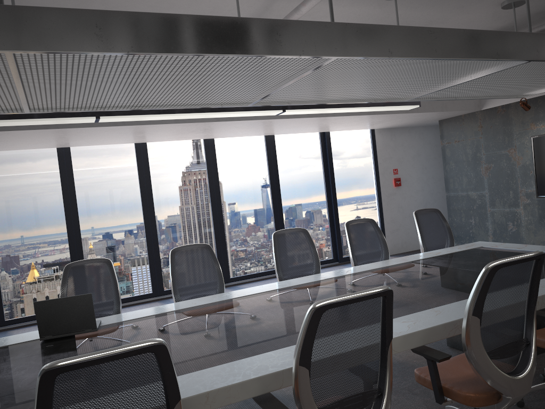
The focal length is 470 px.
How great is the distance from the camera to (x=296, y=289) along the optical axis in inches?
154

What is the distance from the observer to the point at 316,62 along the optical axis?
9.13 feet

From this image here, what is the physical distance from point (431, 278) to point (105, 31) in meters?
2.95

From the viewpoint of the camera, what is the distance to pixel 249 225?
8396 millimetres

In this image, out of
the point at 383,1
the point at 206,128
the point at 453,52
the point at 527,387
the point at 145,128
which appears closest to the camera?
the point at 527,387

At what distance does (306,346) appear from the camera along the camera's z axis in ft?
6.11

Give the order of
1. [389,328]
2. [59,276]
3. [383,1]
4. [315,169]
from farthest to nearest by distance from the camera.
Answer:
[315,169], [59,276], [383,1], [389,328]

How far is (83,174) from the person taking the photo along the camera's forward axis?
728cm

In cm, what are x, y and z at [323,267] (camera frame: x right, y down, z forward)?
(96, 119, 890)

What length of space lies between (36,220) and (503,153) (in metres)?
7.43

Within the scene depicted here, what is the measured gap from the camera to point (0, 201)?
682 cm

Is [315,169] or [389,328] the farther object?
[315,169]

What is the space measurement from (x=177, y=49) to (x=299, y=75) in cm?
99

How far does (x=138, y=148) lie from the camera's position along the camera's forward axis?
300 inches

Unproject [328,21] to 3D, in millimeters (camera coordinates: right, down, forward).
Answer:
(607, -2002, 5154)

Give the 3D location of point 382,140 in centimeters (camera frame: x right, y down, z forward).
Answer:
(223, -128, 951)

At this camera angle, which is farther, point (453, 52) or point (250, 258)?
point (250, 258)

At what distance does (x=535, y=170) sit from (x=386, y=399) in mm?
6357

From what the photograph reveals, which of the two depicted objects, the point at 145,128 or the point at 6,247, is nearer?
the point at 145,128

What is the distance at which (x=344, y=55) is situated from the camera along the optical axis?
2.66 meters

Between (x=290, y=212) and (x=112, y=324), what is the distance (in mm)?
5540

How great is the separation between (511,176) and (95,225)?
22.0 ft

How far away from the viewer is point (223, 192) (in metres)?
8.21
